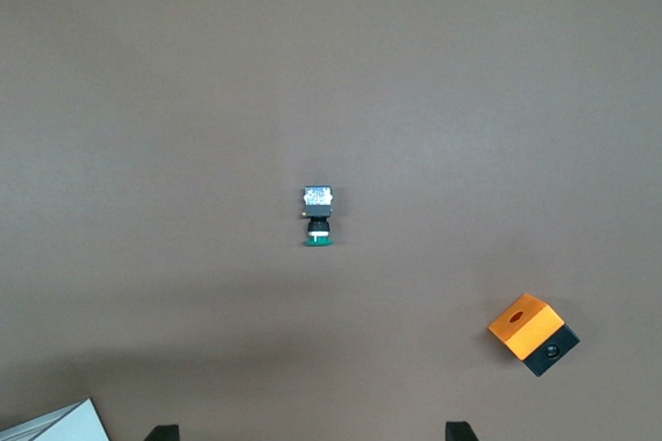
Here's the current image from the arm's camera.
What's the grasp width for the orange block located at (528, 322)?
Around 7 centimeters, I'd say.

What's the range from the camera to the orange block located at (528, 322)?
56 centimeters, roughly.

